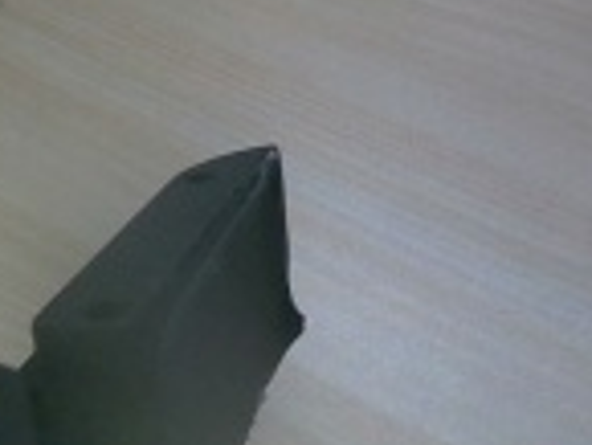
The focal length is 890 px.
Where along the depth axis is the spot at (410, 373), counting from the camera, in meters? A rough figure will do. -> roughly 0.18 m
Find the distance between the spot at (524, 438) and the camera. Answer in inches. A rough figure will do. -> roughly 6 in
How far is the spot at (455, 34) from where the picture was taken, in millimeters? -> roughly 213 mm
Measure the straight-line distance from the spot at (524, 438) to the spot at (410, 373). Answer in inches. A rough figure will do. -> roughly 1 in
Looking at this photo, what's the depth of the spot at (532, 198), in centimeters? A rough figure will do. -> roughly 19 cm
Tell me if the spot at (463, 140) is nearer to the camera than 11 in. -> yep
